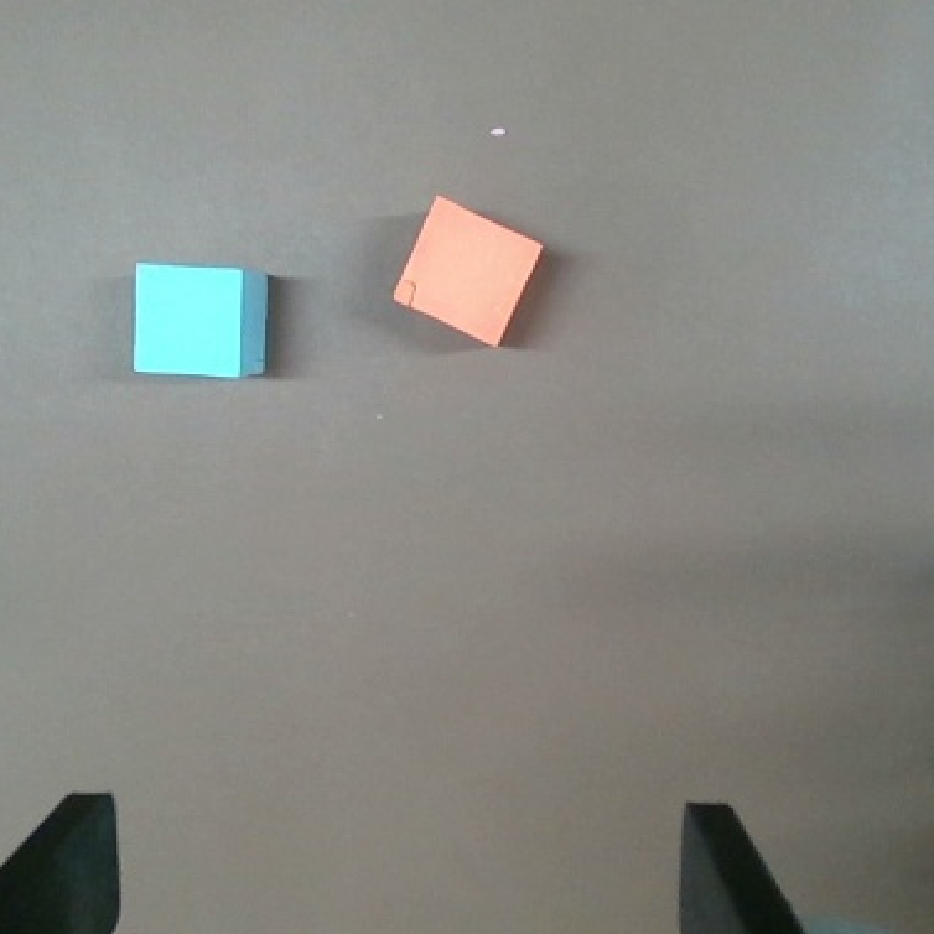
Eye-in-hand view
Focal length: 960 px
Question: From the camera's viewpoint, would 'go left of the orange block seen at (467, 268)' be a good hint for finding the blue block seen at (196, 315)?
Answer: yes

Question: If I widen the canvas only on the side opposite where the blue block seen at (196, 315) lies relative to the gripper, do I extend the left or right edge?
Answer: right

